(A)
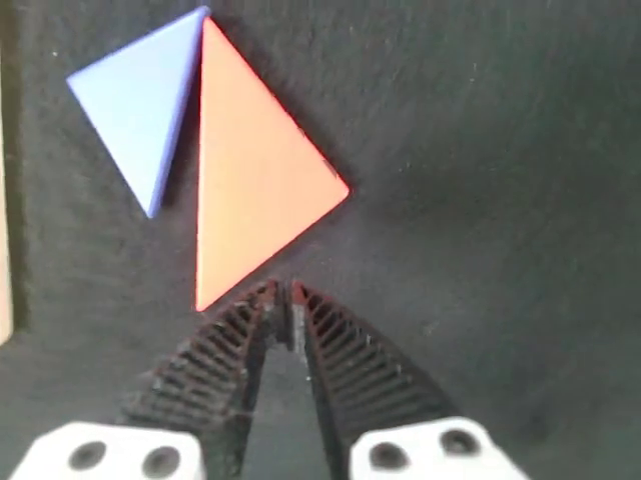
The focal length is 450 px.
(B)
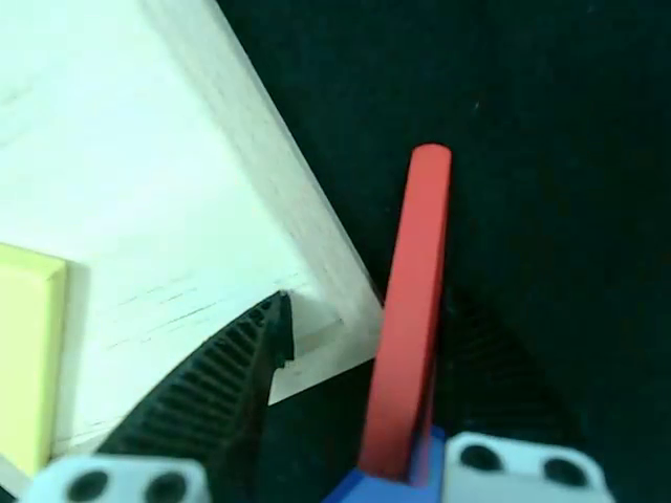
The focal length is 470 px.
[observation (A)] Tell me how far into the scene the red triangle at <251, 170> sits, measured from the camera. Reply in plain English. Around 15.0 cm.
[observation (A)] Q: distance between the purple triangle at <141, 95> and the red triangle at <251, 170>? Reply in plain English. roughly 4.0 cm
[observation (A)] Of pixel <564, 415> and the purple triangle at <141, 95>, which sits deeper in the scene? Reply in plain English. Pixel <564, 415> is the farther one.
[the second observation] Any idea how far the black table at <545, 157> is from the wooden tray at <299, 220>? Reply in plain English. I'd say 6.1 cm.
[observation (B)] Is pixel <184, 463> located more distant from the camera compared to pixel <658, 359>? no
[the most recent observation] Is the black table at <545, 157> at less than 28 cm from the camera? yes
